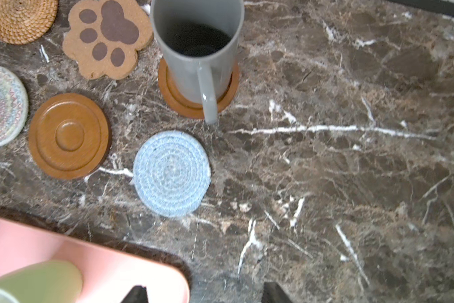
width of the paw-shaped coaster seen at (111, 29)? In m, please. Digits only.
0.114
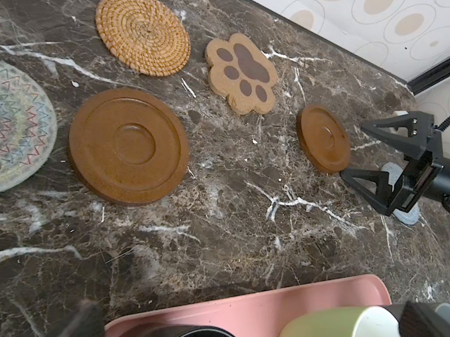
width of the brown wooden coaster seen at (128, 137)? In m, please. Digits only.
0.106
